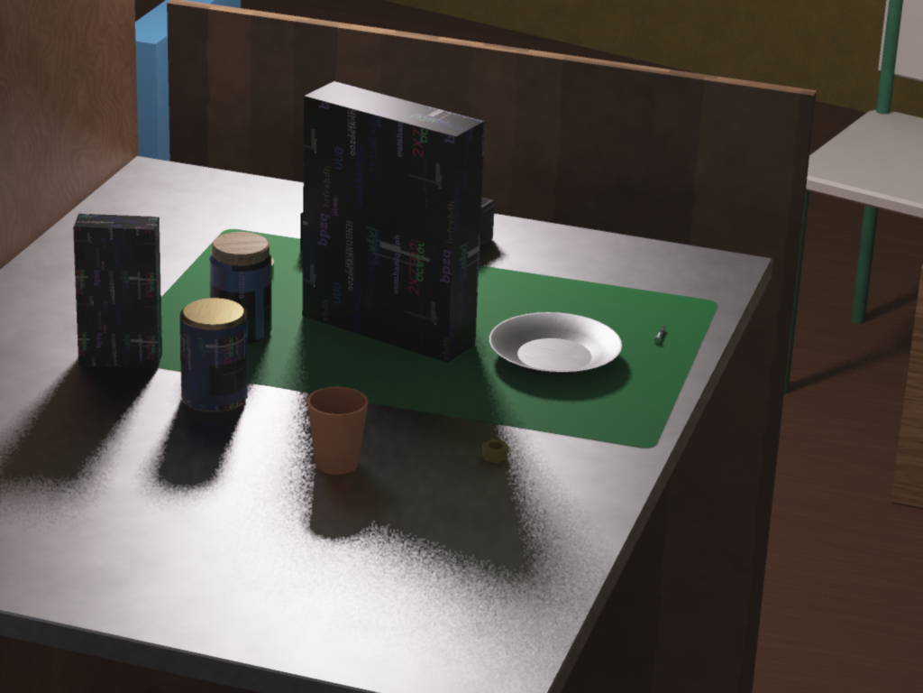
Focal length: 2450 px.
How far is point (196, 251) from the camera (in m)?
3.11
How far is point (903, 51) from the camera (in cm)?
476.6
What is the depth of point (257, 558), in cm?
245.1
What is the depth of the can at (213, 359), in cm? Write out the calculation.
Actual span ≈ 12.6 cm
Opposite edges: (212, 298), (214, 412)
Span in the image = √((214 - 212)² + (412 - 298)²) = 114 px
Distance = focal length × actual span / span in the image = 2450 × 12.6 / 114 = 270.8 cm
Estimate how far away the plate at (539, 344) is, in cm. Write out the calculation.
Actual span ≈ 15.4 cm
Opposite edges: (490, 344), (621, 344)
Span in the image = 621 - 490 = 131 px
Distance = focal length × actual span / span in the image = 2450 × 15.4 / 131 = 288.0 cm
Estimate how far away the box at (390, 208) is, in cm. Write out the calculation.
Actual span ≈ 29.1 cm
Opposite edges: (384, 342), (395, 98)
Span in the image = √((395 - 384)² + (342 - 98)²) = 244 px
Distance = focal length × actual span / span in the image = 2450 × 29.1 / 244 = 292.2 cm
